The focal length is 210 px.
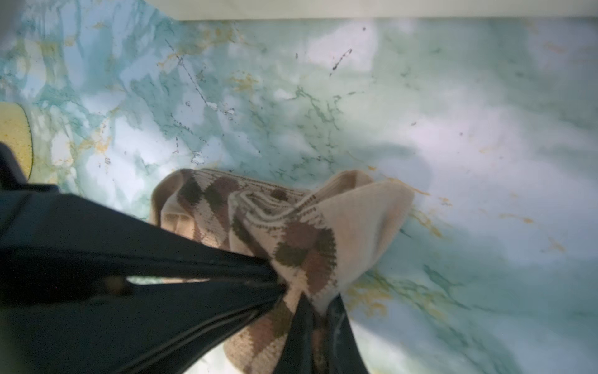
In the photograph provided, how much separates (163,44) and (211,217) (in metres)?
0.129

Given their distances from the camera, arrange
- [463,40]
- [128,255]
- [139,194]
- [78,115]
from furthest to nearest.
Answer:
1. [78,115]
2. [139,194]
3. [463,40]
4. [128,255]

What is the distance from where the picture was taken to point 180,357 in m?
0.078

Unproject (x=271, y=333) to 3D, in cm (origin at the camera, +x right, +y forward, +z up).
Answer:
(-2.0, 9.4, -6.4)

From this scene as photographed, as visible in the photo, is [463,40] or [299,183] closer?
[463,40]

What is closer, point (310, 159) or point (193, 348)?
point (193, 348)

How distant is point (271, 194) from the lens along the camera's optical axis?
11.3cm

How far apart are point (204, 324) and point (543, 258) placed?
0.406ft

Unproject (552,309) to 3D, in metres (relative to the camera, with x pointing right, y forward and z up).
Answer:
(0.089, 0.078, -0.045)

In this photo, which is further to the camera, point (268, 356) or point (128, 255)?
point (268, 356)

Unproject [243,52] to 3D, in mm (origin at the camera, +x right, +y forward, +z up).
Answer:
(-44, 127, 74)

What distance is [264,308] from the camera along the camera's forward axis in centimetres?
9.0

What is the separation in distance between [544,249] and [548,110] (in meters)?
0.048

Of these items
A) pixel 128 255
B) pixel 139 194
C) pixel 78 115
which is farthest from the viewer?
pixel 78 115

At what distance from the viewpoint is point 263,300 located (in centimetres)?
8.4

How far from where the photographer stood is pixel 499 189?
0.082 m

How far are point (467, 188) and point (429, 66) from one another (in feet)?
0.167

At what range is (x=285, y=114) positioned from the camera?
0.386ft

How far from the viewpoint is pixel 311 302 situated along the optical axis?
0.263ft

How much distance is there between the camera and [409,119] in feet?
0.307

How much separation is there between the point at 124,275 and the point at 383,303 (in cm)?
10.4

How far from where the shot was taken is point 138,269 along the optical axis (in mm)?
64

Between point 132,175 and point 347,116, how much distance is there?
19.2 cm
